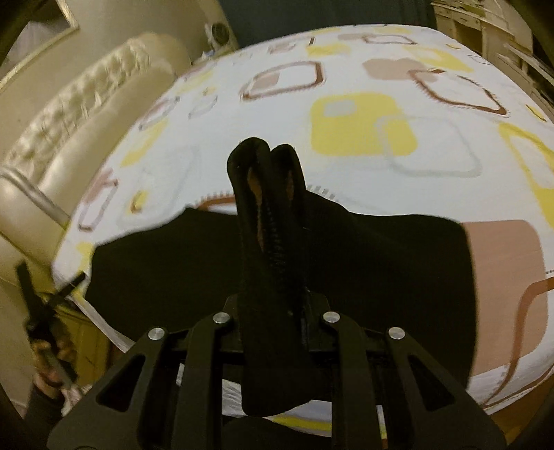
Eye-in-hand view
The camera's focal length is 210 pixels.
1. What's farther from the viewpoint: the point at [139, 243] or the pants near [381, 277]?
the point at [139, 243]
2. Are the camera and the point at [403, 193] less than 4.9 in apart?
nope
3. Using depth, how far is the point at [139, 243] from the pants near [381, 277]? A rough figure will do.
14 in
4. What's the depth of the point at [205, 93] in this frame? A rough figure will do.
28 in
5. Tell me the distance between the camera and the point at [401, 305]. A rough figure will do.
6 in
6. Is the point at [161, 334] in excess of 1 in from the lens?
yep
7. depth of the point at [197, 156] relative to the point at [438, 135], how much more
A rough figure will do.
7 in
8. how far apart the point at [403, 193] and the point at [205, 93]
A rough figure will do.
32 in
